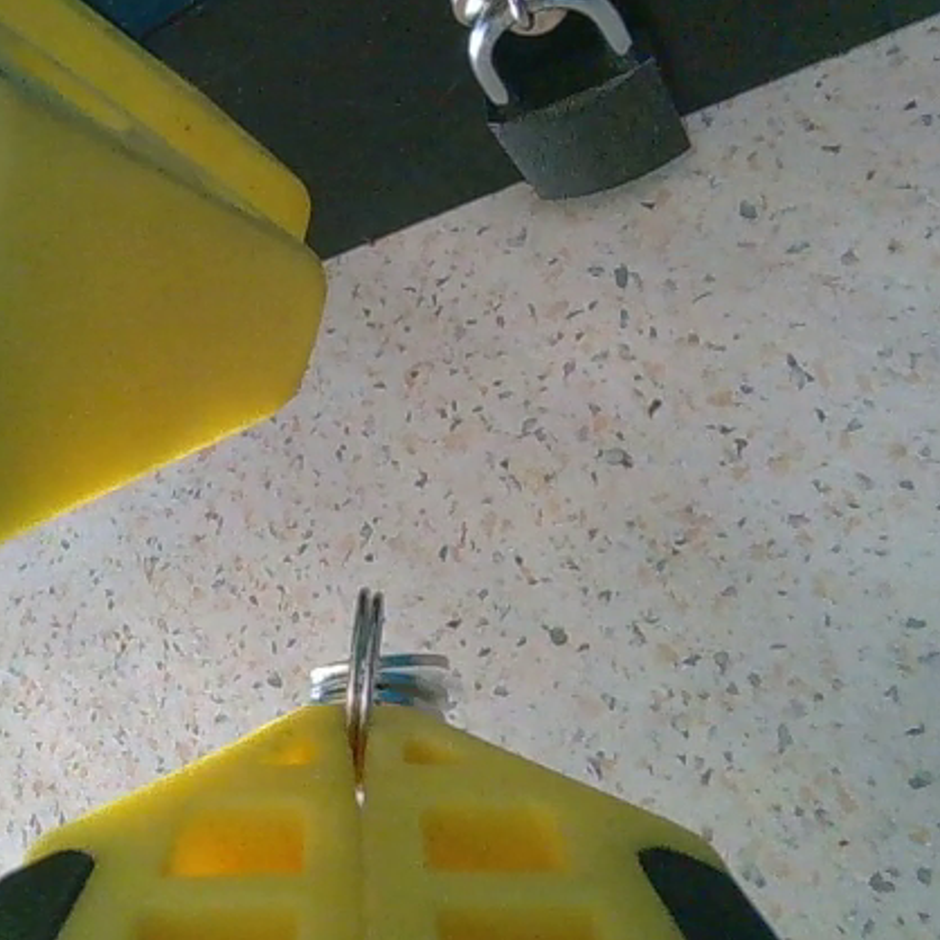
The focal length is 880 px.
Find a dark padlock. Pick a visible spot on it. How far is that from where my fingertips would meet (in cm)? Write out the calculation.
Where the fingertips would meet: at (362, 754), depth: about 9.3 cm
Dark padlock: at (603, 136), depth: about 16.5 cm
Forward = object depth - fingertip depth = 16.5 - 9.3 = 7.2 cm
Right of the fingertips: about 4.6 cm
Down from the fingertips: about -8.9 cm
Distance = sqrt(forward^2 + right^2 + down^2) = sqrt(7.2^2 + 4.6^2 + (-8.9)^2) = 12.3 cm
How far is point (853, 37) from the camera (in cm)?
16.4
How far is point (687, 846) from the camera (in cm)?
6.4
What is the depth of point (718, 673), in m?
0.153
